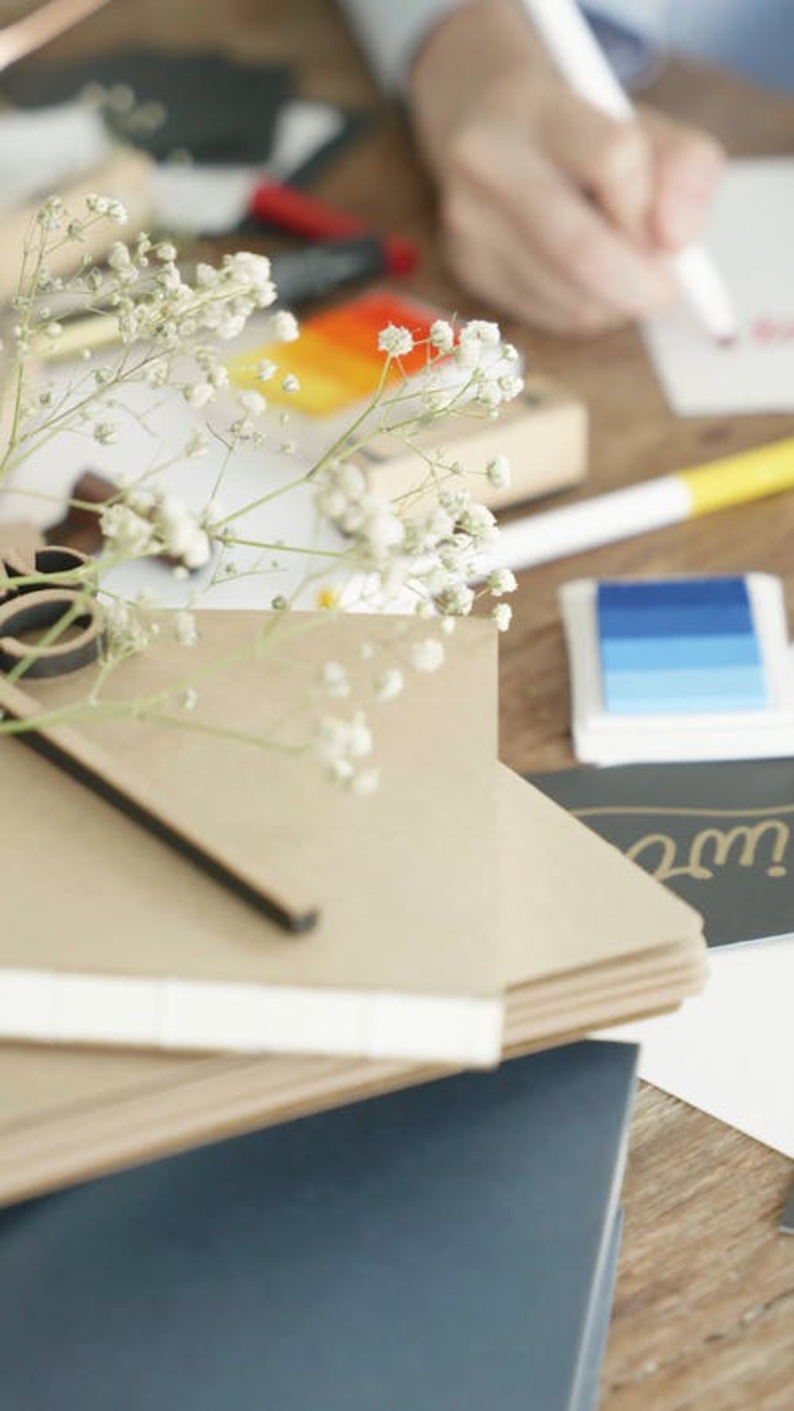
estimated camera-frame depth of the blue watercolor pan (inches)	26.3
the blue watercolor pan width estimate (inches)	1.7
